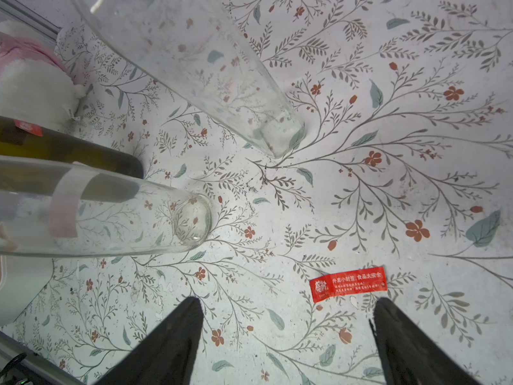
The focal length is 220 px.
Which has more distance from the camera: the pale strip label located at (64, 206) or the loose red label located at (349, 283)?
The loose red label sits farther back.
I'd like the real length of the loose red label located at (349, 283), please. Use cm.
I'd guess 7.3 centimetres.
